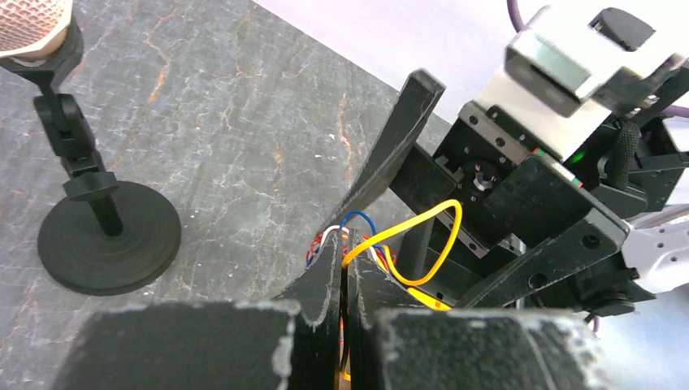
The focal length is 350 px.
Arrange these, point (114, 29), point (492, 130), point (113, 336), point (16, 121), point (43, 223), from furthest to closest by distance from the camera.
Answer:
point (114, 29), point (16, 121), point (43, 223), point (492, 130), point (113, 336)

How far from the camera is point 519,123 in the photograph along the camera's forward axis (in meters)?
0.191

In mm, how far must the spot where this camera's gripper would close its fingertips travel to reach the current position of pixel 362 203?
87

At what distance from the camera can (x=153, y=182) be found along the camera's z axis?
38.2 cm

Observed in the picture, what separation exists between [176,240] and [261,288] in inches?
3.89

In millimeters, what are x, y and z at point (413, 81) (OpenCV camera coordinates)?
(35, -64, 196)

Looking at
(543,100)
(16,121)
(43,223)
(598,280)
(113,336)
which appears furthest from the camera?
(598,280)

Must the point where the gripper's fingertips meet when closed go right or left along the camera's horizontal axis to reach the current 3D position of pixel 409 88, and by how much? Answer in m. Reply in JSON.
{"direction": "right", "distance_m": 0.036}

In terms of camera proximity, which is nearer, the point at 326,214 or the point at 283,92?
the point at 326,214

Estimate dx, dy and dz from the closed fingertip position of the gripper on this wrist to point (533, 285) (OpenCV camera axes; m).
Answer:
(0.102, 0.029, 0.039)

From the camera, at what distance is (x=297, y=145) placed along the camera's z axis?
48.8 centimetres

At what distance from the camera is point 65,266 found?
300 millimetres

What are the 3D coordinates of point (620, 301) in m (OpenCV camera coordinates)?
(0.320, 0.126, 0.410)

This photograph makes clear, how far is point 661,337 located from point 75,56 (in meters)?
0.860

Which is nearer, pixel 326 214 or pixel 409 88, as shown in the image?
pixel 409 88

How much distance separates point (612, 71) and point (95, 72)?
50.6cm

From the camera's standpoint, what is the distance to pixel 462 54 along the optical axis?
0.608 meters

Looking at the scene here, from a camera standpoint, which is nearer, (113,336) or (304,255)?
(113,336)

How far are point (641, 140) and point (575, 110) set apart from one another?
0.152 m

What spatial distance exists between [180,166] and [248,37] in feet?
0.868

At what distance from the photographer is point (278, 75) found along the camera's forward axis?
0.539m

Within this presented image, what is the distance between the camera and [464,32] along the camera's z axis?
1.906 feet

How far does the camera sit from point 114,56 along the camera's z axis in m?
0.438

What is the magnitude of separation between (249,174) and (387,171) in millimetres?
258

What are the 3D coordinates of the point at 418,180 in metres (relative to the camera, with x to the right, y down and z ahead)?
(0.048, -0.010, 0.249)

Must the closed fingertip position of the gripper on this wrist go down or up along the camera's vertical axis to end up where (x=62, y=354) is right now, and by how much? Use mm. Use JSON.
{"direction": "down", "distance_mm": 112}

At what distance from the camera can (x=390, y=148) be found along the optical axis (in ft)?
0.705
